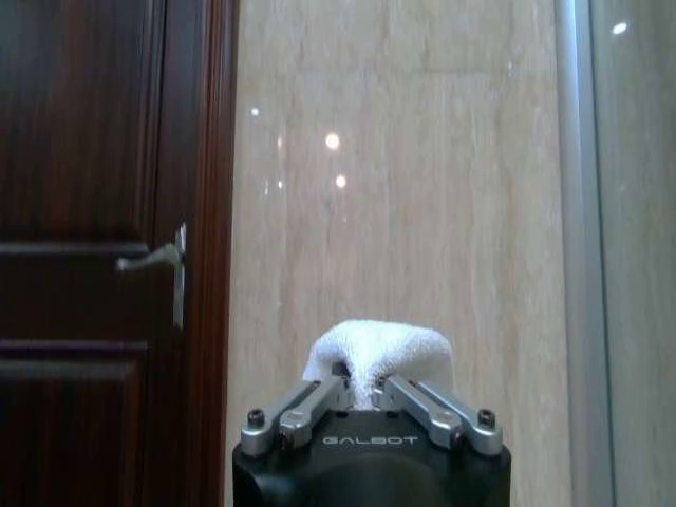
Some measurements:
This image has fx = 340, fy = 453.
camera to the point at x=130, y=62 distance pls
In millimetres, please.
Looks like 654 millimetres.

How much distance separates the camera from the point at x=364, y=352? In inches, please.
Roughly 7.4 inches from the viewpoint.

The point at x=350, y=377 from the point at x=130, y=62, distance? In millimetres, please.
~707 millimetres

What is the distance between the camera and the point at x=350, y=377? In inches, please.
Around 7.4 inches.

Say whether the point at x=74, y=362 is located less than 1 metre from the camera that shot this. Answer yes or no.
yes

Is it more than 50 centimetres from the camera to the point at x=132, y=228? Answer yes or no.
yes

